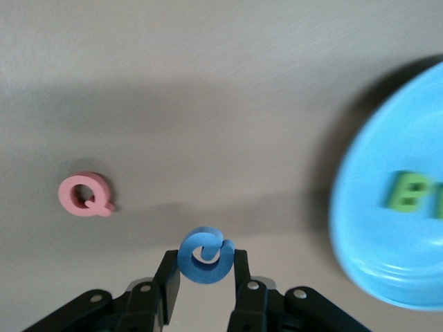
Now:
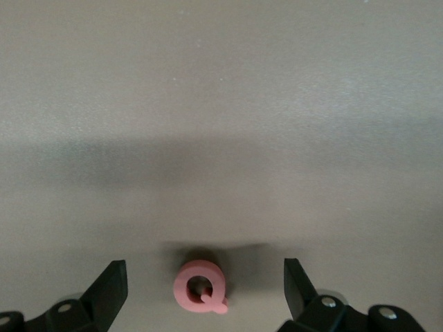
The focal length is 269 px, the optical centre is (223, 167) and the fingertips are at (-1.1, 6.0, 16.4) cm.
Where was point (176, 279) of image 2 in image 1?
[62, 184]
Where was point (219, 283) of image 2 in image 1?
[99, 190]
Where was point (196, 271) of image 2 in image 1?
[81, 180]
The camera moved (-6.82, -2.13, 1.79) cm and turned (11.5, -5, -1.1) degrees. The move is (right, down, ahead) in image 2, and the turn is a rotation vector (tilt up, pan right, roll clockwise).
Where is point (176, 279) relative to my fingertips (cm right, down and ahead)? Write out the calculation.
In image 1: (62, 184)
Lens distortion: small
Without the rotation = (62, 184) rotated by (-11.5, 5, 1.1) degrees = (87, 235)
Shift in x = 87 − 176 = -89 px
Pixels from centre = 87 − 223 = -136 px
Depth = (focal length × move right − pixels from centre × move ahead) ÷ shift = (269 × (-6.82) − (-136) × 1.79) ÷ (-89) = (-1834.58 − (-243.44)) ÷ (-89) = -1591.14 ÷ (-89) = 17.9 cm
Right of the camera = (x − centre x) × depth ÷ focal length = (176 − 223) × 17.9 ÷ 269 = -3.1 cm
Down from the camera = (y − centre y) × depth ÷ focal length = (279 − 167) × 17.9 ÷ 269 = 7.5 cm
From the fingertips = (right, down, depth) − fingertips = (-3.1, 7.5, 17.9) − (-1.1, 6.0, 16.4) = (-2.0, 1.5, 1.5) cm
Would closing now pinch that exact spot? maybe
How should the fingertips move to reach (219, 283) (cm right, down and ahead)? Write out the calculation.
In image 1: (99, 190)
Lens distortion: small
Without the rotation = (99, 190) rotated by (-11.5, 5, 1.1) degrees = (122, 242)
Shift in x = 122 − 219 = -97 px
Pixels from centre = 122 − 223 = -101 px
Depth = (focal length × move right − pixels from centre × move ahead) ÷ shift = (269 × (-6.82) − (-101) × 1.79) ÷ (-97) = (-1834.58 − (-180.79)) ÷ (-97) = -1653.79 ÷ (-97) = 17.0 cm
Right of the camera = (x − centre x) × depth ÷ focal length = (219 − 223) × 17.0 ÷ 269 = -0.3 cm
Down from the camera = (y − centre y) × depth ÷ focal length = (283 − 167) × 17.0 ÷ 269 = 7.3 cm
From the fingertips = (right, down, depth) − fingertips = (-0.3, 7.3, 17.0) − (-1.1, 6.0, 16.4) = (0.8, 1.3, 0.6) cm
Would closing now pinch that exact spot? maybe
